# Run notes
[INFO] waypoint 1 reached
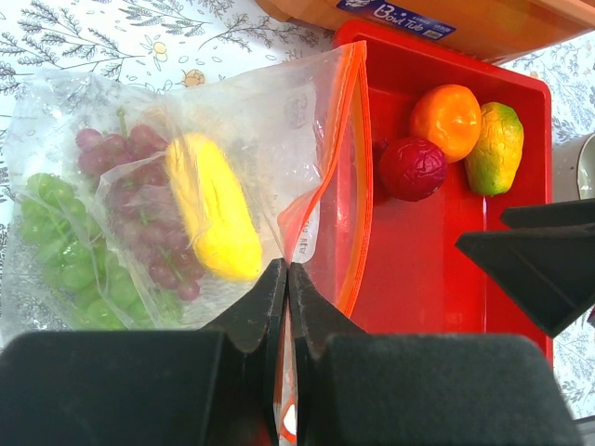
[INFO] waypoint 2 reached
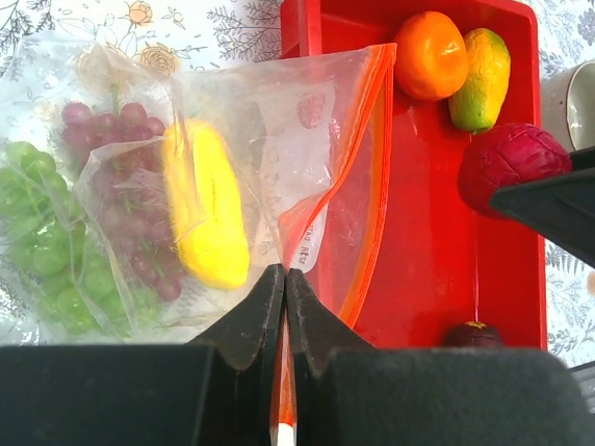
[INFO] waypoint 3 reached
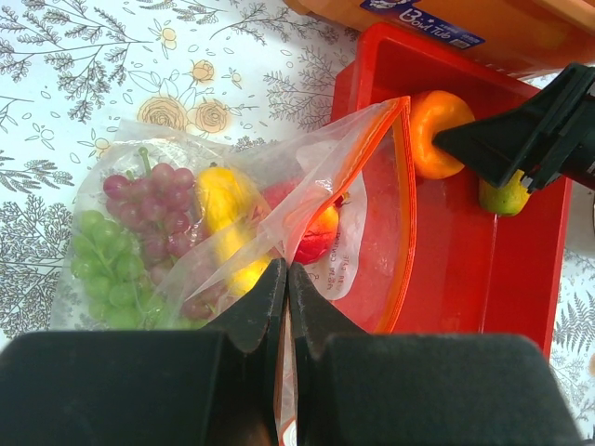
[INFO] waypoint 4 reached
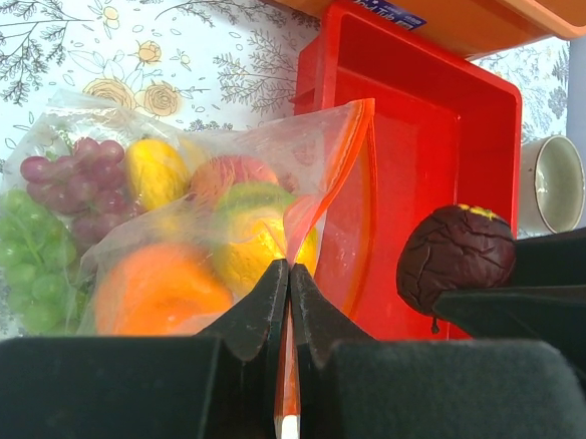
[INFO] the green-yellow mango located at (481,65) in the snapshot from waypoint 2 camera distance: 424 mm
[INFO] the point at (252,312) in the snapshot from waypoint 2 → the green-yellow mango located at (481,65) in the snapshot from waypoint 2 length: 426 mm
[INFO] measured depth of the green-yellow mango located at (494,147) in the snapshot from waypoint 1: 411 mm
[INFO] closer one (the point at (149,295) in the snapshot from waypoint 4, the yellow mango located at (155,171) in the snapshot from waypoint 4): The point at (149,295) in the snapshot from waypoint 4
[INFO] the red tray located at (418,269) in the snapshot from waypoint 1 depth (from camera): 426 mm
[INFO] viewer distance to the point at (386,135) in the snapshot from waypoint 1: 413 mm
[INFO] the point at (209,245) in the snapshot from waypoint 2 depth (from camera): 268 mm
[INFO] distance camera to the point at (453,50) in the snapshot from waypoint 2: 400 mm
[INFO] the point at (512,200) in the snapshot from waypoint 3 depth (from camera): 401 mm
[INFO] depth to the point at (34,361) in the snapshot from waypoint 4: 31 mm
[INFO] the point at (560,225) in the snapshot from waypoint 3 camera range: 401 mm
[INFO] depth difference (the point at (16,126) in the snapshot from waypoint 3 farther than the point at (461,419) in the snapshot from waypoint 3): 234 mm
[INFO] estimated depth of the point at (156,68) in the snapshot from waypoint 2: 322 mm
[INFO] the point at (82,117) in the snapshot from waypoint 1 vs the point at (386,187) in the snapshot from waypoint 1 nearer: The point at (82,117) in the snapshot from waypoint 1
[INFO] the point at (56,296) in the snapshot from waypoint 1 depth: 278 mm
